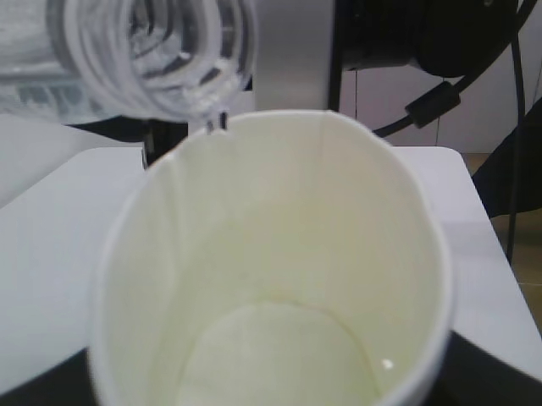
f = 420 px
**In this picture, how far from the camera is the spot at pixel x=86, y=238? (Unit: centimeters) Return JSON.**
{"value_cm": 45.9}

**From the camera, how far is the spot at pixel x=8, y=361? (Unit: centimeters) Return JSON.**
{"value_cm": 31.7}

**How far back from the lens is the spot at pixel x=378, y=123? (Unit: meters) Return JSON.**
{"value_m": 1.835}

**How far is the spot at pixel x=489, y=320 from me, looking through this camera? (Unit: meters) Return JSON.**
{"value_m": 0.323}

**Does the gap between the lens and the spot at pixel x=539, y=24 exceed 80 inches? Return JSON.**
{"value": false}

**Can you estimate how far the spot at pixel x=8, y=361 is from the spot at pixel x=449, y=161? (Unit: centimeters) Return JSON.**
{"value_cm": 52.8}

